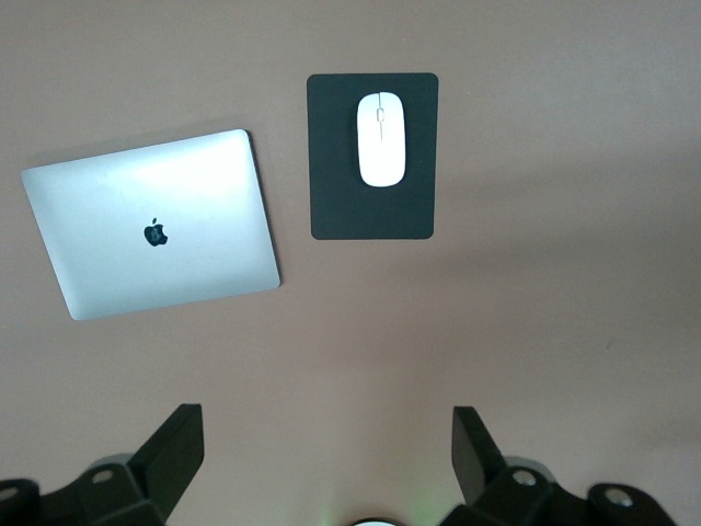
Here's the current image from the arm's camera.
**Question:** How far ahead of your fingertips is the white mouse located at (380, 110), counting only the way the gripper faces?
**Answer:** 37.3 centimetres

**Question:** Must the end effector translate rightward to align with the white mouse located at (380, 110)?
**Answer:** yes

